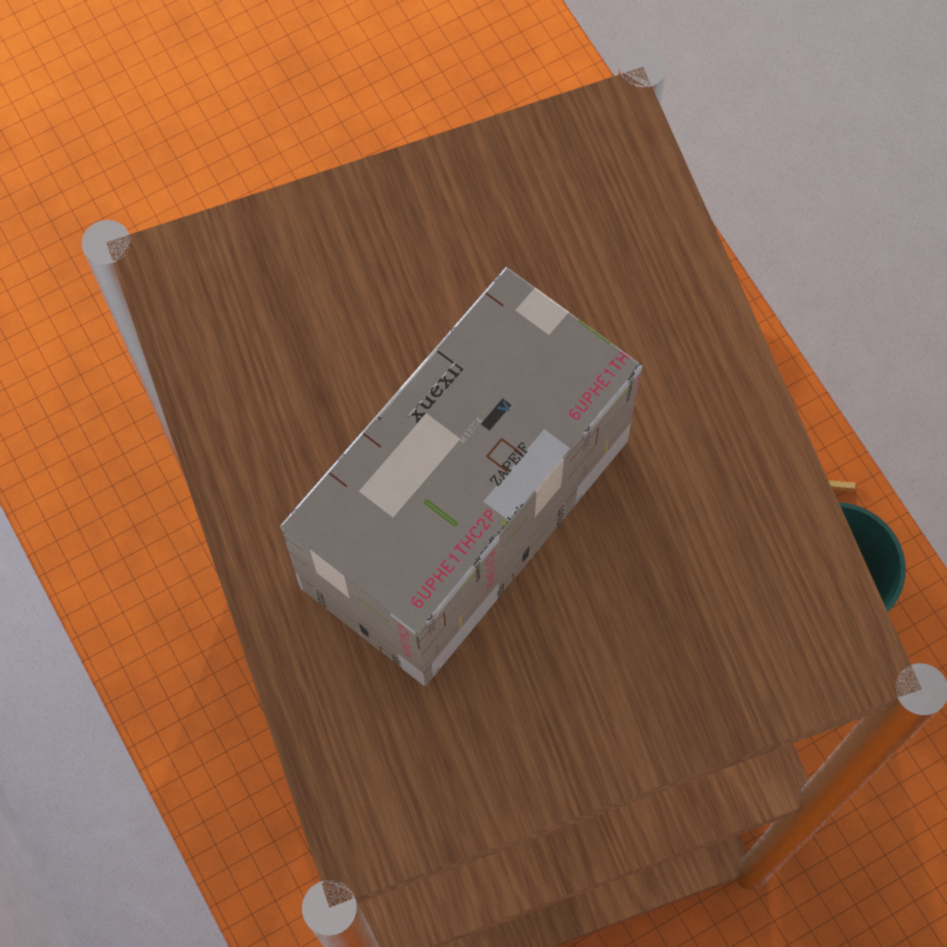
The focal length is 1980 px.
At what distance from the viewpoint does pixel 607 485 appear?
77.0 centimetres

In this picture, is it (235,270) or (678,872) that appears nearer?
(235,270)

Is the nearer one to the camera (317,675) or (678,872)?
(317,675)

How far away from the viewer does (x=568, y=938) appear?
119.6 cm

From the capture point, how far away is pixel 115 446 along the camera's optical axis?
1.319m

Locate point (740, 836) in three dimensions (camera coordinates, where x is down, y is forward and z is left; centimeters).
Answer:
(22.2, 121.5, -16.3)

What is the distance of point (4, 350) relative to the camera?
1342 millimetres

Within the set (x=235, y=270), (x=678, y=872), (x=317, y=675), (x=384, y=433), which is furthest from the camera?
(x=678, y=872)

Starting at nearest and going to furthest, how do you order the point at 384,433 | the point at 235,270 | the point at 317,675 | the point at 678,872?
the point at 384,433
the point at 317,675
the point at 235,270
the point at 678,872

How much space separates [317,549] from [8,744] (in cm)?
134.5

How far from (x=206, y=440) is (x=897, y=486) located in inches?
53.35

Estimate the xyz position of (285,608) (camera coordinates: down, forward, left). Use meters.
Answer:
(0.051, 0.755, 0.072)

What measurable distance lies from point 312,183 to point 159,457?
53.4 cm

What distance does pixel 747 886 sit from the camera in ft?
3.975

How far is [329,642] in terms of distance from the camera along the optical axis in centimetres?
75.1

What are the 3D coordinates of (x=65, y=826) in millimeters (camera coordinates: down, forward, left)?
(340, 1914, 393)

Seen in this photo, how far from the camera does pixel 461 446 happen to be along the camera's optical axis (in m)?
0.690

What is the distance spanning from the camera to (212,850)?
1.232 metres

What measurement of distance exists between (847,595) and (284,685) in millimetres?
216

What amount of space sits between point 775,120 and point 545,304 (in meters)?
1.518

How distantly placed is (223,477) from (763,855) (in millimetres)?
476

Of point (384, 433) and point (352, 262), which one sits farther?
point (352, 262)

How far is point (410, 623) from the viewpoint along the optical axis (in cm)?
67.0
